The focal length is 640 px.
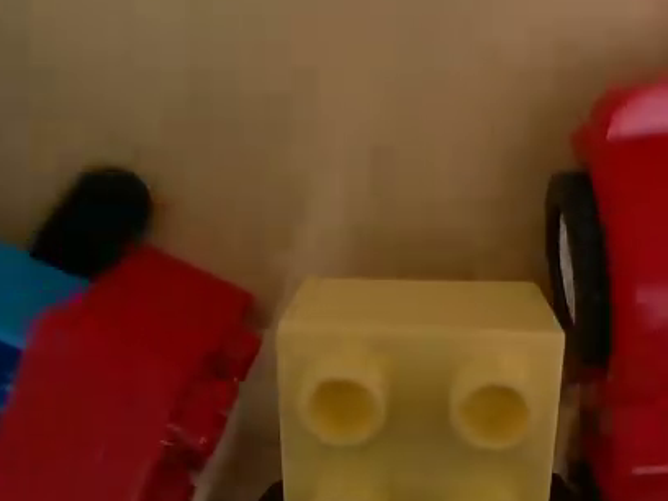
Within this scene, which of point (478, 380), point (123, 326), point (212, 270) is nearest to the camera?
point (478, 380)

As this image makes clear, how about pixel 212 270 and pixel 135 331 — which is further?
pixel 212 270

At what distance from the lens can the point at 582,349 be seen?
7.8 cm

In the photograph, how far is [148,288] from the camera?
9.9 cm

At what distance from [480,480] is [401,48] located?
2.42 inches

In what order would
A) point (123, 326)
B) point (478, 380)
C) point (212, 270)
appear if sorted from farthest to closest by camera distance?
point (212, 270) > point (123, 326) > point (478, 380)

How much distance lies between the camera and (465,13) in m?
0.092

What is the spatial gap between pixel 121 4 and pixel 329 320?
60 millimetres

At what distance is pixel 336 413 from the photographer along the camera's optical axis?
74 millimetres

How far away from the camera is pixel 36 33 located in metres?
0.104

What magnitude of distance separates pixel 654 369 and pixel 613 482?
0.024 m

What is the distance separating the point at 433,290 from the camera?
8.3 centimetres

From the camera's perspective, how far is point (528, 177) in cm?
9.7

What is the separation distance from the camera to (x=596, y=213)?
74 millimetres

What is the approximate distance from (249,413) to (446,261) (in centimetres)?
4.6

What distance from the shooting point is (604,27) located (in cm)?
8.9

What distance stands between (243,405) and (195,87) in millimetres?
55

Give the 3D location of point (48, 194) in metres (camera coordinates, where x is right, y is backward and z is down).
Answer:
(-0.046, -0.111, -0.009)

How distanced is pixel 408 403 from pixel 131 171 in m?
0.062

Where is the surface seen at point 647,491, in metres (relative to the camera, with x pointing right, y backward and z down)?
(0.044, -0.084, 0.034)

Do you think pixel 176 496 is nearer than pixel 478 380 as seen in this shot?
No

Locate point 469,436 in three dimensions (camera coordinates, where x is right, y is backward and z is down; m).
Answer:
(0.015, -0.069, 0.021)
